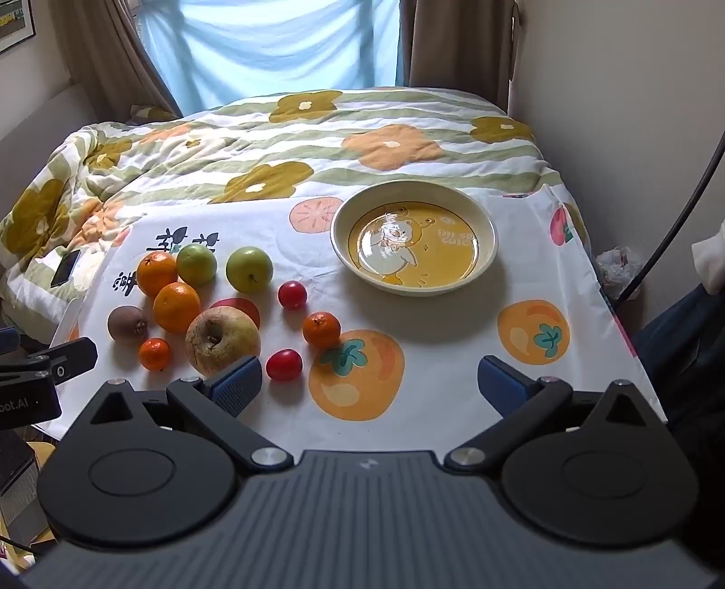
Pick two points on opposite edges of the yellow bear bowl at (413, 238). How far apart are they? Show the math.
Real span ≈ 19.3 cm
Edges: (331, 230), (497, 246)
Span in pixels = sqrt((497 - 331)^2 + (246 - 230)^2) = 167 px
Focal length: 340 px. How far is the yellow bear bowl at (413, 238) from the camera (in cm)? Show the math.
Distance = focal length * real span / span in pixels = 340 * 19.3 / 167 = 39.3 cm
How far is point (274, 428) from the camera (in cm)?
27.4
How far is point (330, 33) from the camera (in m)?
1.276
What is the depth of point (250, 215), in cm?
47.1
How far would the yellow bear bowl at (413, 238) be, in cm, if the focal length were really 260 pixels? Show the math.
Distance = focal length * real span / span in pixels = 260 * 19.3 / 167 = 30.0 cm
